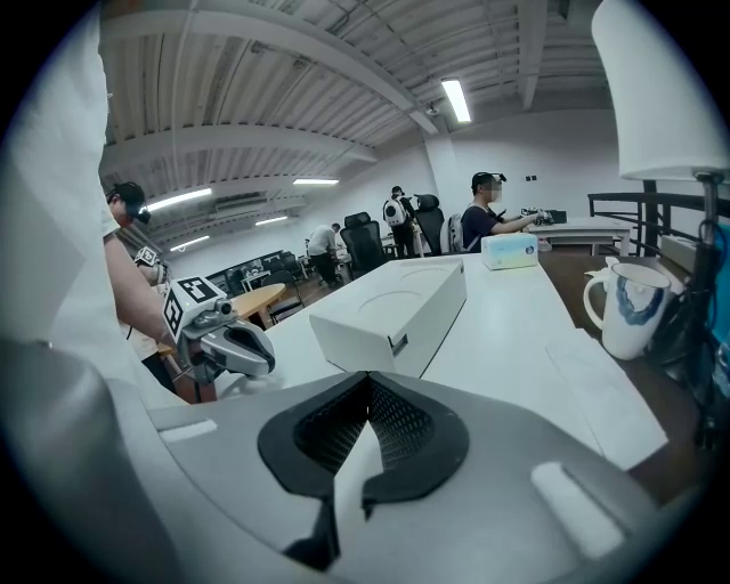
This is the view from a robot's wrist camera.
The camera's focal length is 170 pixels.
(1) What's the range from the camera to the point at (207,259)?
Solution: approx. 14.0 feet
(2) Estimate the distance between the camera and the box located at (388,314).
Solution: approx. 0.6 feet
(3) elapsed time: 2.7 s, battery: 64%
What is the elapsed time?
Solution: 2.7 s
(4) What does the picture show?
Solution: A fisheye view from a gripper over a white table with a white box, a tissue pack and a mug, in a large room where several people are working.
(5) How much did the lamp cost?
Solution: Can't tell from the photo.
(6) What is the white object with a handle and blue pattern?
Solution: A mug.
